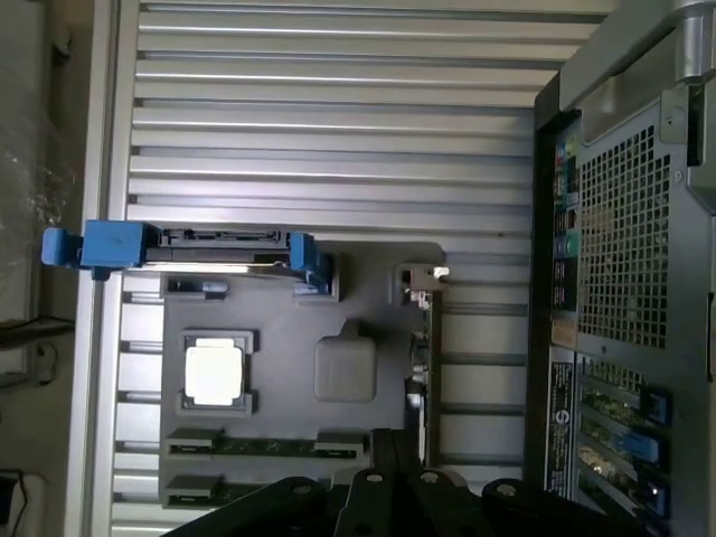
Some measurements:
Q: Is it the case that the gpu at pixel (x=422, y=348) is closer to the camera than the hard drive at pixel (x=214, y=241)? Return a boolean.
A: false
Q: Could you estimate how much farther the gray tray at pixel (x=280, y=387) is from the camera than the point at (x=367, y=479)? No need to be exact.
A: 235 millimeters
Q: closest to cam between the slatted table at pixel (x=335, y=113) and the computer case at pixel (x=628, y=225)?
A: the computer case
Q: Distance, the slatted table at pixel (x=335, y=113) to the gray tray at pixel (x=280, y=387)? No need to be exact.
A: 223 millimeters
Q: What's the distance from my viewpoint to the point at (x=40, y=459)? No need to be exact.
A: 1188 millimeters
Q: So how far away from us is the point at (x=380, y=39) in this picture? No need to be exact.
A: 358 millimeters
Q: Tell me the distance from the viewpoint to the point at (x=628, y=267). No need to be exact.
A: 239 millimeters
